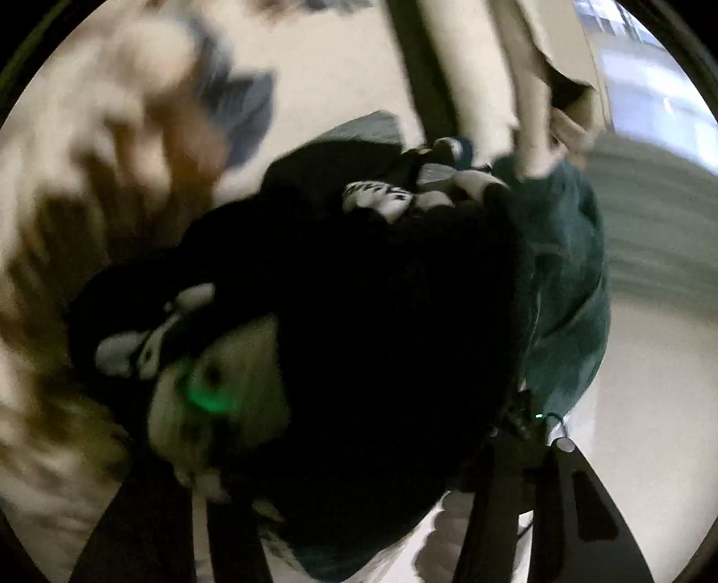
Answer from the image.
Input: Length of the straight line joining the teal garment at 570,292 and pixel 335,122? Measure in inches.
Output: 24.9 in
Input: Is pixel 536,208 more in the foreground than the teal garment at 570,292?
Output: Yes
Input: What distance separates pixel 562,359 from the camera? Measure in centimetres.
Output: 49.0 cm
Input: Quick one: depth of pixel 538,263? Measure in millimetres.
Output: 427 mm
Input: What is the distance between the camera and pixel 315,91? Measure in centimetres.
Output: 12.2 cm
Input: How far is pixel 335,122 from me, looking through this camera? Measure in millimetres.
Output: 143 mm
